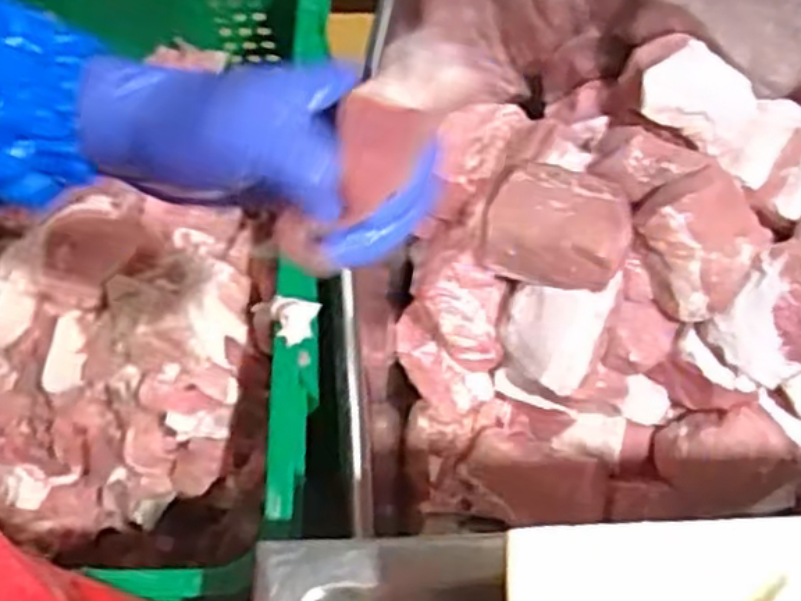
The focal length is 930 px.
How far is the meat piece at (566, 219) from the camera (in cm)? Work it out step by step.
Edges: (480, 229), (632, 229)
Real span ≈ 16.2 cm
Span in pixels = 632 - 480 = 152 px
Distance = focal length × real span / span in pixels = 930 × 16.2 / 152 = 99.1 cm
